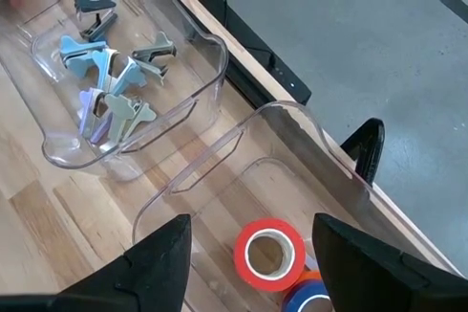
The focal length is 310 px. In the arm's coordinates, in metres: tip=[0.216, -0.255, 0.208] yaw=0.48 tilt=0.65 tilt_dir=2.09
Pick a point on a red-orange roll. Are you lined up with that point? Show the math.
Red-orange roll: at (266, 254)
Spot straight below the gripper: (245, 249)
Offset right in the picture ≈ 0.023 m
Offset up in the picture ≈ -0.002 m
Picture right, in the arm's axes = (cos(yaw), sin(yaw)) = (cos(0.48), sin(0.48)) = (0.887, 0.462)
Picture up, in the arm's axes = (-sin(yaw), cos(yaw)) = (-0.462, 0.887)
Move = offset right · picture right + offset up · picture up = 0.023 · (0.887, 0.462) + (-0.002) · (-0.462, 0.887) = (0.021, 0.009) m
Target = tip + move = (0.216, -0.255) + (0.021, 0.009) = (0.237, -0.246) m
Length of the move = √(0.021² + 0.009²) = 0.023 m
Lined up (within 0.02 m)? 0.023 ≥ 0.02, so no
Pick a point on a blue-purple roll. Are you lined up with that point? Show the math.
Blue-purple roll: at (312, 311)
Spot straight below the gripper: (245, 249)
Offset right in the picture ≈ 0.062 m
Offset up in the picture ≈ -0.054 m
Picture right, in the arm's axes = (cos(yaw), sin(yaw)) = (cos(0.48), sin(0.48)) = (0.887, 0.462)
Picture up, in the arm's axes = (-sin(yaw), cos(yaw)) = (-0.462, 0.887)
Move = offset right · picture right + offset up · picture up = 0.062 · (0.887, 0.462) + (-0.054) · (-0.462, 0.887) = (0.080, -0.019) m
Target = tip + move = (0.216, -0.255) + (0.080, -0.019) = (0.296, -0.274) m
Length of the move = √(0.080² + (-0.019)²) = 0.082 m
Lined up (within 0.02 m)? 0.082 ≥ 0.02, so no
